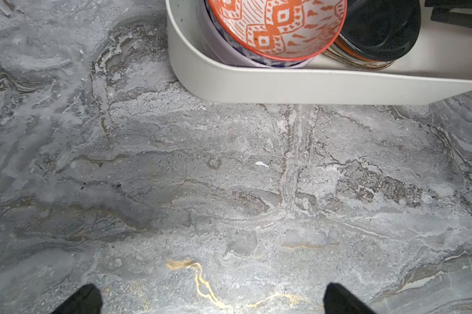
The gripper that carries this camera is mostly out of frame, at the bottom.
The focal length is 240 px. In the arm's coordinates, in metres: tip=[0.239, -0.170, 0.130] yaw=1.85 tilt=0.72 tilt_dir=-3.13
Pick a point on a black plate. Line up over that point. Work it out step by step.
Black plate: pixel (382, 27)
Where the gripper would land: (179, 257)
Gap right in the image ≈ 0.218 m
Gap up in the image ≈ 0.230 m
Image right, in the arm's axes = (cos(yaw), sin(yaw)) = (cos(1.85), sin(1.85)) = (-0.276, 0.961)
Image up, in the arm's axes = (-sin(yaw), cos(yaw)) = (-0.961, -0.276)
Move = gap right × image right + gap up × image up = 0.218 × (-0.276, 0.961) + 0.230 × (-0.961, -0.276) = (-0.281, 0.146) m
Target = tip + move = (0.239, -0.170) + (-0.281, 0.146) = (-0.042, -0.024) m
Distance to move = √((-0.281)² + 0.146²) = 0.317 m
Already lined up (within 0.02 m)? 0.317 ≥ 0.02, so no
